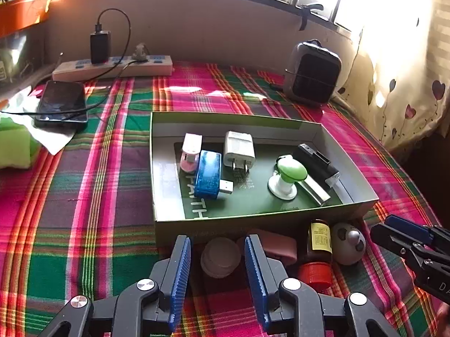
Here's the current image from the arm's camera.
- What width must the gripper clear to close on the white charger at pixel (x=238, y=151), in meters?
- approximately 0.03 m
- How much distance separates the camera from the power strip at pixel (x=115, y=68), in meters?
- approximately 0.37 m
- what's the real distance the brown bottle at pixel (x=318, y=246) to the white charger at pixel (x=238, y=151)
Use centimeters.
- approximately 13 cm
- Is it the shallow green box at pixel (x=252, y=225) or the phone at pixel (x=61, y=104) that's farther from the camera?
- the phone
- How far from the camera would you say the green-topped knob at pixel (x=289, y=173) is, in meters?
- approximately 0.21 m
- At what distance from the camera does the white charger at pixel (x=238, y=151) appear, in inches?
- approximately 9 in
